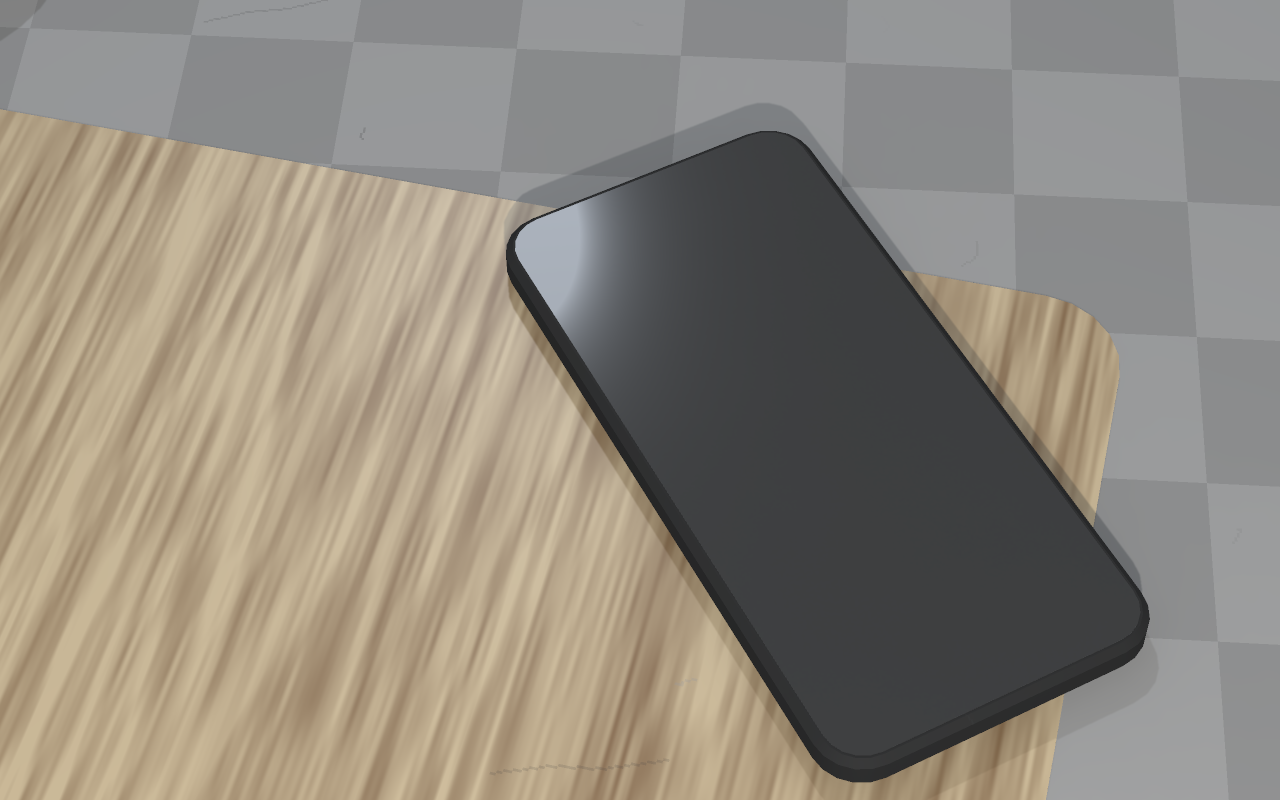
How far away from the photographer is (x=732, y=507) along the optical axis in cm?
54.0

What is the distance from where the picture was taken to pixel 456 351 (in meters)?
0.574

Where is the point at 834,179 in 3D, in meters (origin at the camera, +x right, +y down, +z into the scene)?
(0.043, -0.048, 0.602)

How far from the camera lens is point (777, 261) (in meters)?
0.577

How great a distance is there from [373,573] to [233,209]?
101 mm

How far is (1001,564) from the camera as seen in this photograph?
0.531m

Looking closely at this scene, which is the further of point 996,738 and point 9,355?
point 9,355

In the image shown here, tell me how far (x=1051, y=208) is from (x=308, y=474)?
171mm

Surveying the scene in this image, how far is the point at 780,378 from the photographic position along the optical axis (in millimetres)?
559

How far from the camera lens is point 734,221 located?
58.4cm

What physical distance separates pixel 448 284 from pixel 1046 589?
0.145 meters

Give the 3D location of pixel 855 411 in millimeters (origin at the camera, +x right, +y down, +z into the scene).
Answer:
(43, 2, 553)

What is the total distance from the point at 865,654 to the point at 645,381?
77 millimetres

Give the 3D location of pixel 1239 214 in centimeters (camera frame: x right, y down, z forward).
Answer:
(13.0, -4.0, 59.5)

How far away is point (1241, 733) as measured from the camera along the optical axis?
51.8cm

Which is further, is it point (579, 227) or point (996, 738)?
point (579, 227)

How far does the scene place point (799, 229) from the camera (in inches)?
22.93

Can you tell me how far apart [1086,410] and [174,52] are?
223mm

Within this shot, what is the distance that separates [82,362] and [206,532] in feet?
0.172

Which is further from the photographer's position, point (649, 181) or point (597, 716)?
point (649, 181)

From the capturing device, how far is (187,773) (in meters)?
0.514
